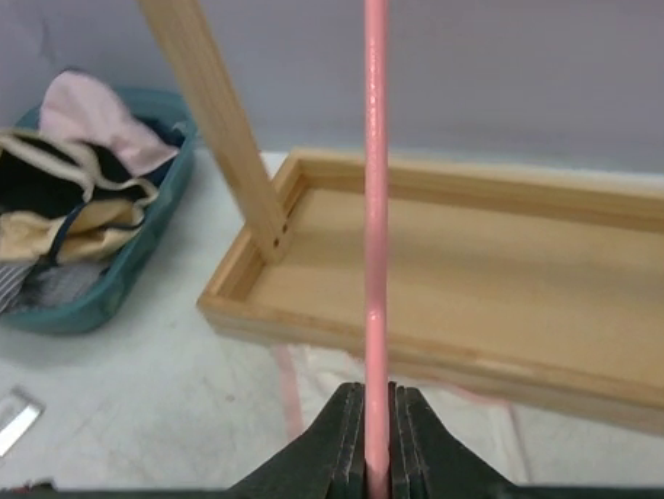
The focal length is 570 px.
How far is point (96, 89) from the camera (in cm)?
67.9
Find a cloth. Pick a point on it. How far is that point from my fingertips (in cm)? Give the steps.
Where the fingertips would meet: pixel (369, 389), depth ~ 14.9 cm
Cloth: pixel (82, 111), depth ~ 67.1 cm
Forward = object depth - fingertip depth = 67.1 - 14.9 = 52.2 cm
Right of the fingertips ~ -35.1 cm
Down from the fingertips ~ -26.2 cm
Distance = sqrt(forward**2 + right**2 + down**2) = sqrt(52.2**2 + (-35.1)**2 + (-26.2)**2) = 68.1 cm
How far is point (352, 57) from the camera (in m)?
0.658
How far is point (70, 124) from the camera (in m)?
0.678
